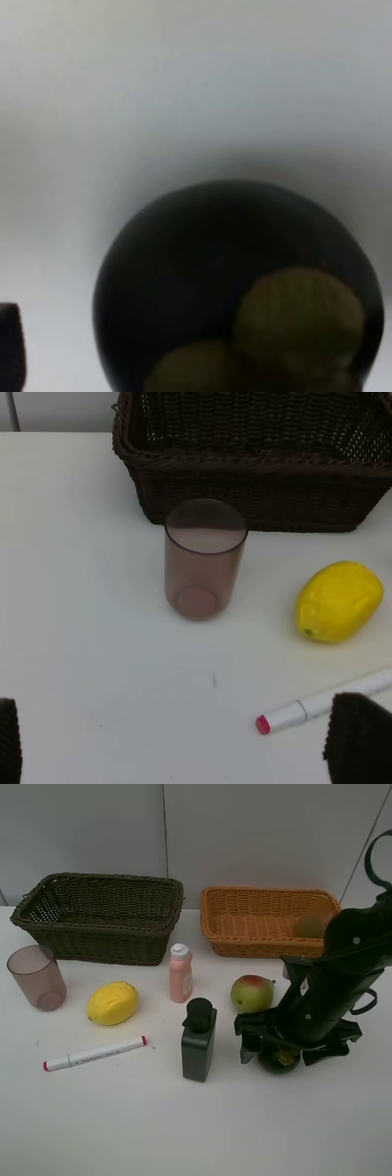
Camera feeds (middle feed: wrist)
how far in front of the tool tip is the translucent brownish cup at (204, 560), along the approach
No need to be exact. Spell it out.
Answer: two hundred fifty-nine millimetres
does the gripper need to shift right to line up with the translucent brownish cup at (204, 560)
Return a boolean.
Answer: true
